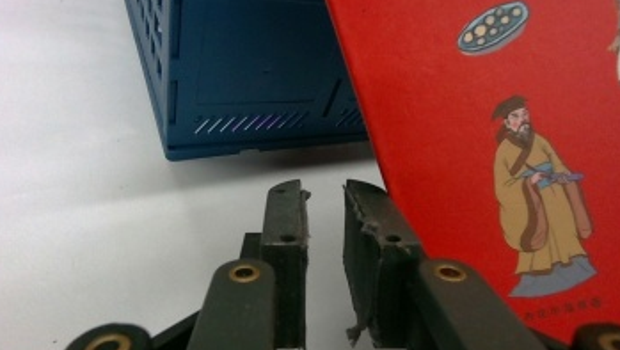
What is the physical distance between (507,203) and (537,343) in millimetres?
46

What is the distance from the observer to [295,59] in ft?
0.585

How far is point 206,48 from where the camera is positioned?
0.156m

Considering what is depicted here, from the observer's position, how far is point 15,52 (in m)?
0.209

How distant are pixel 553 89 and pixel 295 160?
0.434 feet

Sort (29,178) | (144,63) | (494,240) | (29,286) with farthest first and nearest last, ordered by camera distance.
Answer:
(144,63) → (29,178) → (29,286) → (494,240)

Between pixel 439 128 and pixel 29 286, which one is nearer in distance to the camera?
pixel 439 128

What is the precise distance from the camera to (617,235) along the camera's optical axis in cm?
11.2

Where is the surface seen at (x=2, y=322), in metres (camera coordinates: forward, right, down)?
(0.126, -0.105, 0.051)

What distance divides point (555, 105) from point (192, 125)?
0.145 metres

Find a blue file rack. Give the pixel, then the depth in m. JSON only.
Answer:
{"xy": [246, 79], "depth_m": 0.176}

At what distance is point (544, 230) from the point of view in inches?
3.93

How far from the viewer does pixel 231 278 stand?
6.9cm

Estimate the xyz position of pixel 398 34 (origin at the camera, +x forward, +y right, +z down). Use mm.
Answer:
(116, 26, -41)

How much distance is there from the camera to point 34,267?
5.51 inches

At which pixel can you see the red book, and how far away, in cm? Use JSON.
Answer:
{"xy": [524, 105], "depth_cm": 11.3}

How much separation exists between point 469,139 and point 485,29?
0.110 feet

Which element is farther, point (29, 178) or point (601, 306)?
point (29, 178)

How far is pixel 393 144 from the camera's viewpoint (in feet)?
0.311
